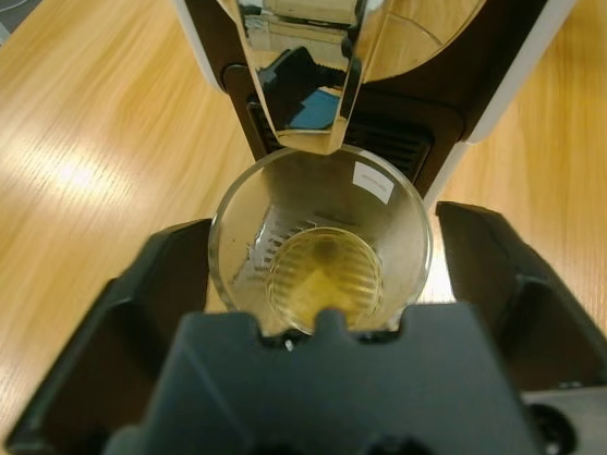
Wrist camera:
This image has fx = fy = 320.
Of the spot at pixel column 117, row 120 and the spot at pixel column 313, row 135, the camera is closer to the spot at pixel column 313, row 135.
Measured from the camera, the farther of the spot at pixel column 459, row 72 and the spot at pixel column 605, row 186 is the spot at pixel column 605, row 186.
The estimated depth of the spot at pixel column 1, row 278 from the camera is 22.3 centimeters.
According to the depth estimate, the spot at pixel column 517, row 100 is 25.7 centimeters from the camera.
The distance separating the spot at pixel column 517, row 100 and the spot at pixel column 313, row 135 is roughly 25.5 centimeters.
